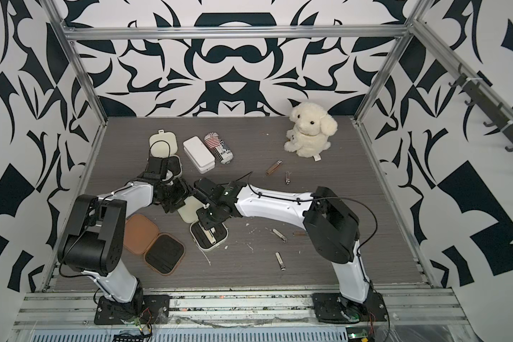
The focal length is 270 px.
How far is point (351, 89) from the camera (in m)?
1.161
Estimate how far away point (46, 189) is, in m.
0.890
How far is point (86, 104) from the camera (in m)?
1.157
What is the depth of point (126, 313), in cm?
68.6
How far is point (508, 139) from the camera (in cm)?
60.3
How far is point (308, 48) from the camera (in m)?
1.019
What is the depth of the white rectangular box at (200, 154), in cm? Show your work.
Real size ≈ 16.2 cm
Edges: (188, 138), (211, 171)
Size in the image = √((211 − 188)² + (171 − 138)²) = 40 px
Distance from the camera = focal length × real size ÷ size in the image = 270 × 16.2 ÷ 40 = 109.3 cm
